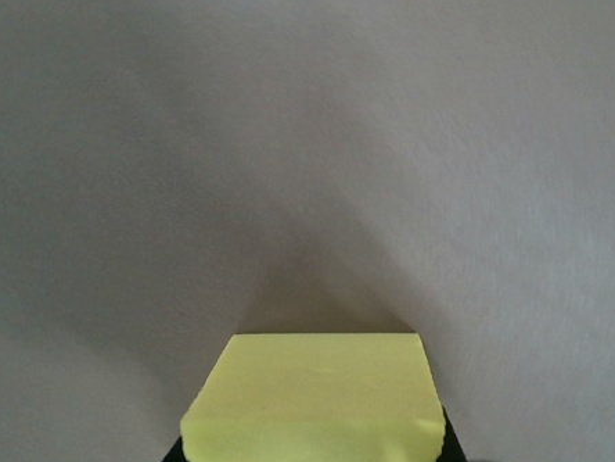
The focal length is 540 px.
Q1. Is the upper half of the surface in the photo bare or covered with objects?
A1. The upper half of the surface is bare.

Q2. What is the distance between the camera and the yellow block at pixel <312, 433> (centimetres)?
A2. 12.1

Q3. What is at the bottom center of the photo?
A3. It is a yellow block-like object with flat faces.

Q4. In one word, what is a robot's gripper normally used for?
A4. Grasping.

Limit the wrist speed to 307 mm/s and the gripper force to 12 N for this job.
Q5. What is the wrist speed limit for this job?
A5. The wrist speed limit is 307 mm/s.

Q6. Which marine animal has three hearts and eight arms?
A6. An octopus

